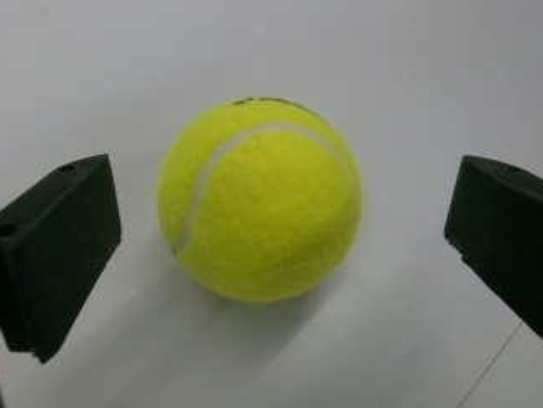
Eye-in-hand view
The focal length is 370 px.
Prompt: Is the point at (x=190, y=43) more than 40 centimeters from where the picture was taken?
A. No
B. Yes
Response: A

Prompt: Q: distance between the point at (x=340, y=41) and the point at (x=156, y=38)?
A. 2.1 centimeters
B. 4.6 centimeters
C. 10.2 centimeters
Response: C

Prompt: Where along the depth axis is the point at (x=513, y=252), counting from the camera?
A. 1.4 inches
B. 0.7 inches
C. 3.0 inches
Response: C

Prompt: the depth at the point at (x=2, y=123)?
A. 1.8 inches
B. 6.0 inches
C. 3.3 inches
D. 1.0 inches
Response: B

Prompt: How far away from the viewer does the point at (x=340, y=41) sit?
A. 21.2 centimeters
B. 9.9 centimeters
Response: A

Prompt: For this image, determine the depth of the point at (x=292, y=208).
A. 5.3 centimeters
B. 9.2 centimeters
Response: B

